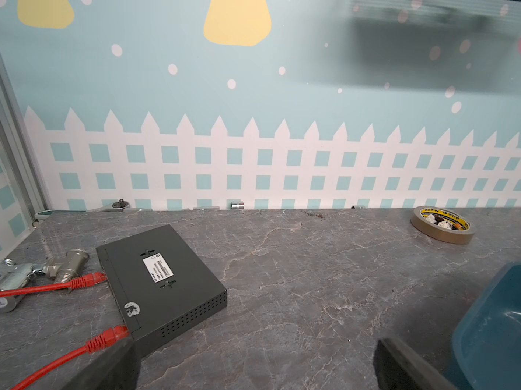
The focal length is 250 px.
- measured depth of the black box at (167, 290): 25.9 centimetres
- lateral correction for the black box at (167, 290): left: 9.0 centimetres
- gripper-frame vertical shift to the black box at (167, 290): down: 9.6 centimetres
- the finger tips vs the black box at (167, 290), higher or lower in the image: lower
